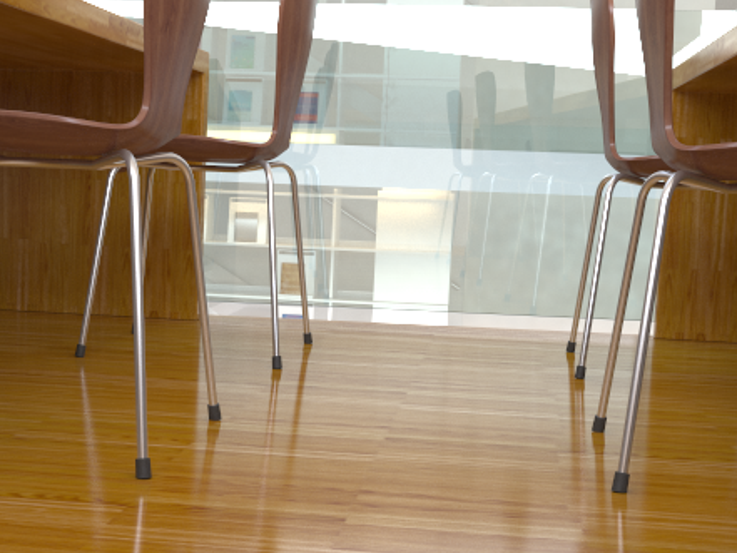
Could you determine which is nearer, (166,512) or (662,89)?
(166,512)

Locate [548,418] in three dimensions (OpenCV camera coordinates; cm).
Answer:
(26, 21, 220)

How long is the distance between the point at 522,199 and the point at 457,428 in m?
1.45

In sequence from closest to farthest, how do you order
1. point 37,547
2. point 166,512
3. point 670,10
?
1. point 37,547
2. point 166,512
3. point 670,10

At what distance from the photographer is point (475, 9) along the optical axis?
3422 mm

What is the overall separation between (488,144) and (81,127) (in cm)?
189

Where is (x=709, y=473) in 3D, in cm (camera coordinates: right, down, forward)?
(41, 24, 184)

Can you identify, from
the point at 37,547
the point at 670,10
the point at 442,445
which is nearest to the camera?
the point at 37,547

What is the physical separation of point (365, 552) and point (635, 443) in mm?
750

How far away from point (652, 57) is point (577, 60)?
1.63m

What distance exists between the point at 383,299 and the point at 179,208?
20.6 inches

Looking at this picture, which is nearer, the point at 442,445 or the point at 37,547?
the point at 37,547

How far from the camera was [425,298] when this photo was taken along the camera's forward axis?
11.4 feet

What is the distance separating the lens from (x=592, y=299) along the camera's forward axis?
2672 mm

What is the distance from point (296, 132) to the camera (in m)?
3.45

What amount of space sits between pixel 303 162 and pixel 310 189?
64 millimetres

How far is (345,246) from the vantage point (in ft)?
11.4

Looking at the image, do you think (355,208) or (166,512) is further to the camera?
(355,208)

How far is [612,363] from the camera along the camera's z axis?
6.81 feet

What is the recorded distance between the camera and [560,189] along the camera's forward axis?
136 inches

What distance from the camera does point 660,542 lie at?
1471 millimetres

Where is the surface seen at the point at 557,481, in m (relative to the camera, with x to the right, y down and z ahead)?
(0.22, 0.24, 1.74)

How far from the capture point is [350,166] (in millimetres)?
3451
